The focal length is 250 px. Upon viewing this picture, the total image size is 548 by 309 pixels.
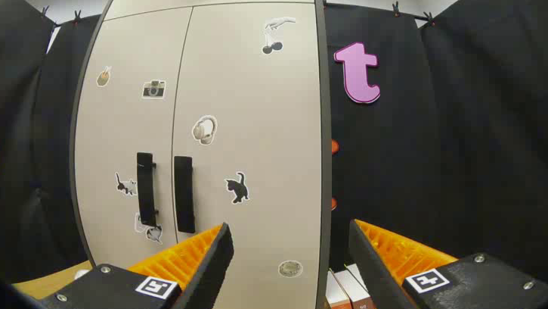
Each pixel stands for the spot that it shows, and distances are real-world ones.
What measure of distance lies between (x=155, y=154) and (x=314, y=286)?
15.49 inches

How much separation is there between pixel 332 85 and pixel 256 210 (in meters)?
0.644

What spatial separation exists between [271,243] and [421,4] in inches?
73.82

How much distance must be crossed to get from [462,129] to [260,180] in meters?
0.782

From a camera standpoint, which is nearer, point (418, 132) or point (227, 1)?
point (227, 1)

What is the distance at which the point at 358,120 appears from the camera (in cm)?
83.4

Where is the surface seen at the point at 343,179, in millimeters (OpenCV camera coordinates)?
(245, 105, 834)

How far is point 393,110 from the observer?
32.52 inches

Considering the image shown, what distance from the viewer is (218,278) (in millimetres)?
122

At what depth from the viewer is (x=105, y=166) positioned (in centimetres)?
39.4

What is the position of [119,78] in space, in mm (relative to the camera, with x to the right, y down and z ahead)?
(-321, -159, 397)

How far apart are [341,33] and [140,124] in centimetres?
84.4

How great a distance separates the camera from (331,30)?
0.840 meters

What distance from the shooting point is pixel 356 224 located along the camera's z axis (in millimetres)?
148

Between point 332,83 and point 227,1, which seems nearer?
point 227,1

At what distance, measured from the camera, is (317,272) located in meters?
0.380

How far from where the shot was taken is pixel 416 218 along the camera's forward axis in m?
0.802

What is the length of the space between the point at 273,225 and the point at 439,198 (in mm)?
784

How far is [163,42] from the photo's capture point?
1.339ft

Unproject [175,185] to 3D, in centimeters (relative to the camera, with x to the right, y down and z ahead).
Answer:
(-16.2, 6.3, 37.7)

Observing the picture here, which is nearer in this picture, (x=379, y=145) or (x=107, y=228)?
(x=107, y=228)
